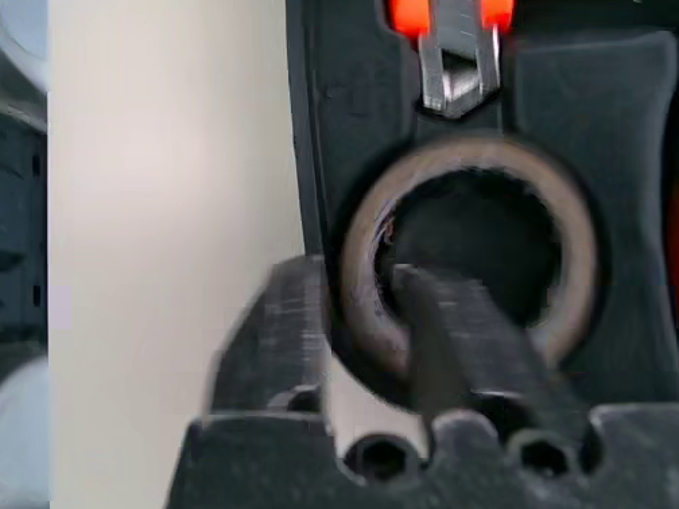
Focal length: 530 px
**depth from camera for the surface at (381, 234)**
107 mm.

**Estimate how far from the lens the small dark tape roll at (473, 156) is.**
104 mm.

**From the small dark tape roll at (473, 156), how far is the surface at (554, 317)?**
34 mm.

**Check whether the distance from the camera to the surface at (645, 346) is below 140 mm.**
Yes.

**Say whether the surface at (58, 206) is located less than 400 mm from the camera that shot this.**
Yes.

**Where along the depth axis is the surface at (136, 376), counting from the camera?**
141 mm.

